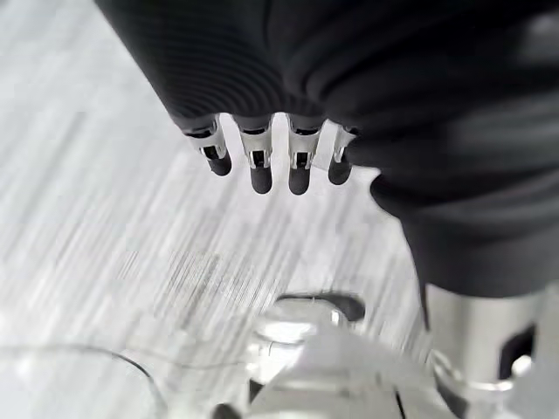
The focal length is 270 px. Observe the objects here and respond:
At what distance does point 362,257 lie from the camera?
56.5cm

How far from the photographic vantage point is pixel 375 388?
0.199m

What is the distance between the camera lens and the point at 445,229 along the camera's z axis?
6.2 cm

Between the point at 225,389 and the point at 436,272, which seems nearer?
the point at 436,272

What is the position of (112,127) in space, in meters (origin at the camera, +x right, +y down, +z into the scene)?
(-0.362, -0.206, 0.570)

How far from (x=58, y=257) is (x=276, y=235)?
44.1 centimetres

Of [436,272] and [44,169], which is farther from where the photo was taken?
[44,169]

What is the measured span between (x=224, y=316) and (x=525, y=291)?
0.545 meters

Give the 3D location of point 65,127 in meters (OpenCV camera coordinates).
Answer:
(-0.456, -0.203, 0.566)

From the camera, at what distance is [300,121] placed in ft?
0.383

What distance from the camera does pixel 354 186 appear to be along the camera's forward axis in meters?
0.581

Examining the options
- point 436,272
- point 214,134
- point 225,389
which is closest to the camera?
point 436,272

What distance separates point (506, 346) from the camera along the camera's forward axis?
0.254ft

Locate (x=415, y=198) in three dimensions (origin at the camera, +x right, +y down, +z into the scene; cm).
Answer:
(3.0, -0.6, 6.4)

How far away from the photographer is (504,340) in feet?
0.250

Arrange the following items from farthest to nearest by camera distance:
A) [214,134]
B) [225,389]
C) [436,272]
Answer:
[225,389] > [214,134] > [436,272]

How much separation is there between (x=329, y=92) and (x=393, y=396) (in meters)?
0.197

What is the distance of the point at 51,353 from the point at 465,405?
0.701 m

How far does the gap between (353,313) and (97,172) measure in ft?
1.958

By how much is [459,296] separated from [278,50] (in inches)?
2.91

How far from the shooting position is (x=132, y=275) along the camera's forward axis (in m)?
0.553

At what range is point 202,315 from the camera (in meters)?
0.550
